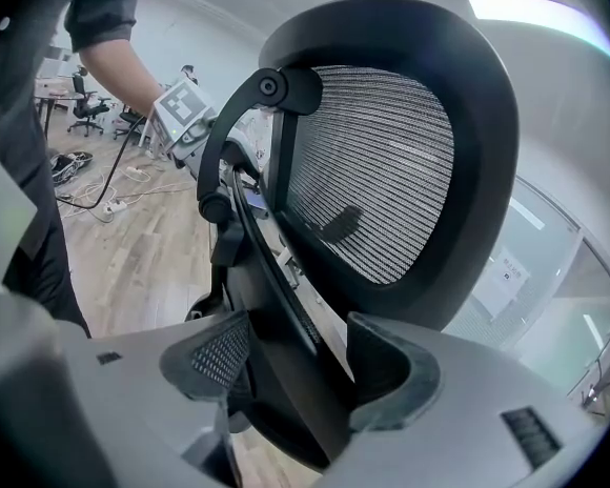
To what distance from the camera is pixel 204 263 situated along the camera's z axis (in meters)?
1.150

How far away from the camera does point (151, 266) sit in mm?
811

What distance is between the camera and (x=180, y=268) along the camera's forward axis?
0.964 meters

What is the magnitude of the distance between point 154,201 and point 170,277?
0.931 meters

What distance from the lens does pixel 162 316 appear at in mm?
677

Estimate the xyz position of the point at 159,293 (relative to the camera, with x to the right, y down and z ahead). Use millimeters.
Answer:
(-889, 316, 743)

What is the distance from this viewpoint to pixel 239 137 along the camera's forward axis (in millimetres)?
233

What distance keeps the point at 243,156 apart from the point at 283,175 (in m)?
0.164

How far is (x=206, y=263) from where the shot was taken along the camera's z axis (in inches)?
45.82

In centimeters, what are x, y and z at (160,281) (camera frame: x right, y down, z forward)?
(-93.3, 25.1, 79.8)

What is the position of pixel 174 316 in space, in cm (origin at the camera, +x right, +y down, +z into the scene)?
(-76.5, 43.2, 72.7)

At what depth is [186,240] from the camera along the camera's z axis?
1177mm

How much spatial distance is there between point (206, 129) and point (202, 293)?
108.7 cm

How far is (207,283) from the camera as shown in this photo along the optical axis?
3.434 feet

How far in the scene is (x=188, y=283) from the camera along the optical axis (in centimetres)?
93.9
